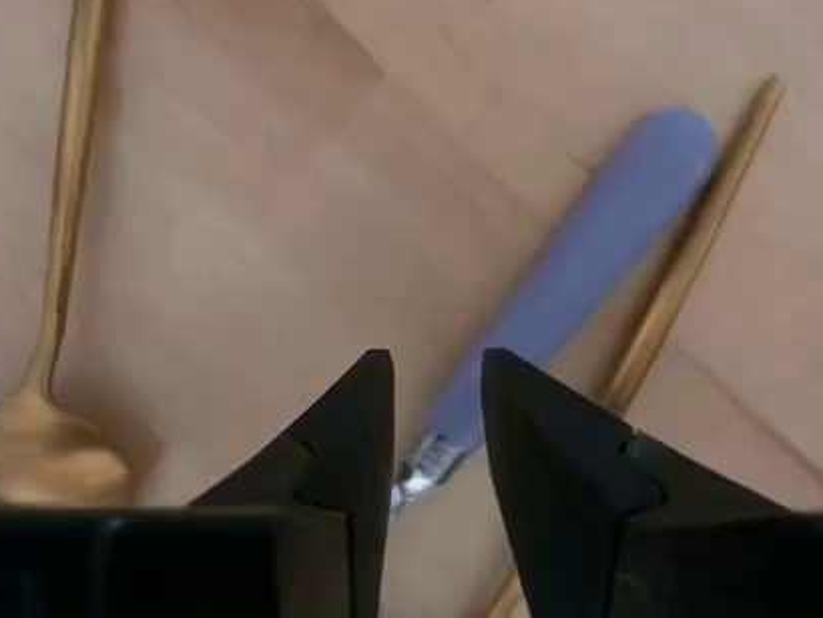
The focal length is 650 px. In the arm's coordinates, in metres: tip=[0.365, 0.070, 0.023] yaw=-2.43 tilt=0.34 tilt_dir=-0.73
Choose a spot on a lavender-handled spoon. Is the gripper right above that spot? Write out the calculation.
Lavender-handled spoon: at (571, 285)
Where the gripper would land: (440, 342)
Gap right in the picture ~ 0.027 m
Gap up in the picture ~ 0.013 m
Picture right, in the arm's axes = (cos(yaw), sin(yaw)) = (cos(-2.43), sin(-2.43)) = (-0.757, -0.653)
Picture up, in the arm's axes = (-sin(yaw), cos(yaw)) = (0.653, -0.757)
Move = gap right * picture right + gap up * picture up = 0.027 * (-0.757, -0.653) + 0.013 * (0.653, -0.757) = (-0.012, -0.027) m
Goal = tip + move = (0.365, 0.070) + (-0.012, -0.027) = (0.353, 0.043) m
Distance to move = sqrt((-0.012)**2 + (-0.027)**2) = 0.030 m
Lined up (within 0.02 m)? 0.030 >= 0.02, so no
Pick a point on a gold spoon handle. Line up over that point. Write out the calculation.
Gold spoon handle: at (689, 237)
Where the gripper would land: (440, 342)
Gap right in the picture ~ 0.053 m
Gap up in the picture ~ 0.023 m
Picture right, in the arm's axes = (cos(yaw), sin(yaw)) = (cos(-2.43), sin(-2.43)) = (-0.757, -0.653)
Picture up, in the arm's axes = (-sin(yaw), cos(yaw)) = (0.653, -0.757)
Move = gap right * picture right + gap up * picture up = 0.053 * (-0.757, -0.653) + 0.023 * (0.653, -0.757) = (-0.025, -0.052) m
Goal = tip + move = (0.365, 0.070) + (-0.025, -0.052) = (0.340, 0.018) m
Distance to move = sqrt((-0.025)**2 + (-0.052)**2) = 0.058 m
Already lined up (within 0.02 m)? 0.058 >= 0.02, so no
